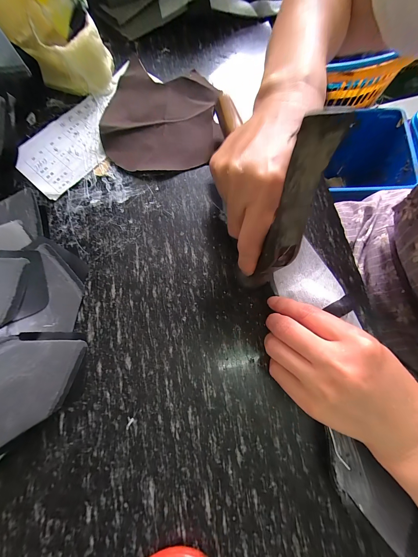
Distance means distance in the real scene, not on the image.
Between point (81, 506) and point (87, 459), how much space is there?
3.3 cm

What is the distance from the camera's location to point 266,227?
0.493ft

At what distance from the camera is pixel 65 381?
19.8cm

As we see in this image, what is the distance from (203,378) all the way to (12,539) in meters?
0.19

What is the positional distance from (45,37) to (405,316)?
0.58 meters

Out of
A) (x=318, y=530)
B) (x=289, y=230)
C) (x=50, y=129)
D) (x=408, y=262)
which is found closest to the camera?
(x=289, y=230)

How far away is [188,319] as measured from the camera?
21.9cm

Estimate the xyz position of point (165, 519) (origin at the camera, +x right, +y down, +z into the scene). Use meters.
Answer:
(-0.035, 0.194, 0.179)

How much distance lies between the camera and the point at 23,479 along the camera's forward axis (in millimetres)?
188

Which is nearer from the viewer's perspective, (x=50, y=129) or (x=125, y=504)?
(x=125, y=504)

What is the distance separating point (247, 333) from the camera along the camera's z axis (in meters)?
0.21

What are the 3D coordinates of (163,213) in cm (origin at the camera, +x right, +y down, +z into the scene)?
(-5.1, -7.3, 24.9)

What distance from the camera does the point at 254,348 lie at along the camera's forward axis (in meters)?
0.21

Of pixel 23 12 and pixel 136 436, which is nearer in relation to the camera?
pixel 136 436

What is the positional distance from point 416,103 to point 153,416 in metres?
1.29

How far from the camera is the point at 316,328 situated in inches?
6.35

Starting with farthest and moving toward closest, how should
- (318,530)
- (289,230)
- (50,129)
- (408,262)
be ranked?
(50,129) > (408,262) > (318,530) > (289,230)

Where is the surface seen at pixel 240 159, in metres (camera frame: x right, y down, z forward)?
(0.021, -0.077, 0.144)

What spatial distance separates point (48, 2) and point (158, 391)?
16.87 inches

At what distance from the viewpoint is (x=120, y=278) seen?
0.758ft

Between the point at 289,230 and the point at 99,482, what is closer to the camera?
the point at 289,230

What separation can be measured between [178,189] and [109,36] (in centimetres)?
27.7

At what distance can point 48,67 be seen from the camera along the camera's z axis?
0.901ft
